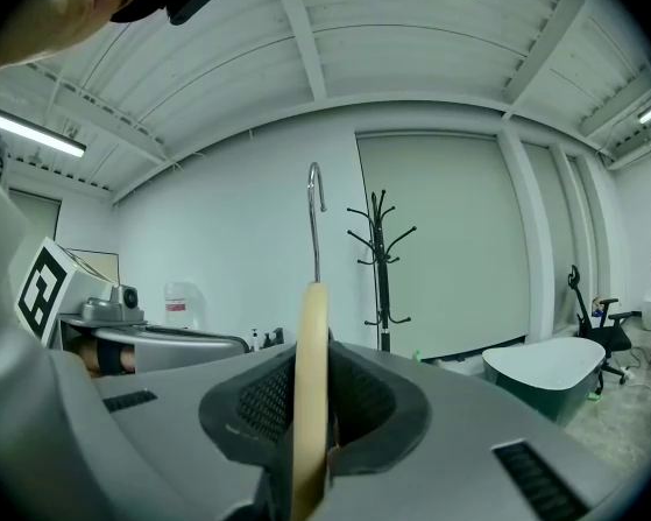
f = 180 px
Farther one, the coat rack at (382,262) or point (207,323)? Answer in JSON. -> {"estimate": "point (207,323)"}
Tell me how far it is between point (285,315) and point (444,245). Give it in meters. Answer in JSON. -> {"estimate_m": 1.36}
Are the camera and point (285,315) separated by more than 0.7 metres? Answer in JSON. -> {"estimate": true}
How far is it from the coat rack at (382,262) over to point (335,222) in meters? Answer in JSON. -> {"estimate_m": 0.49}
Depth estimate for point (301,159), please. Give it in meters. Answer in JSON. -> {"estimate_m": 1.31}
please estimate depth for point (444,245)
Give it in meters. Answer in JSON. -> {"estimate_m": 1.27}
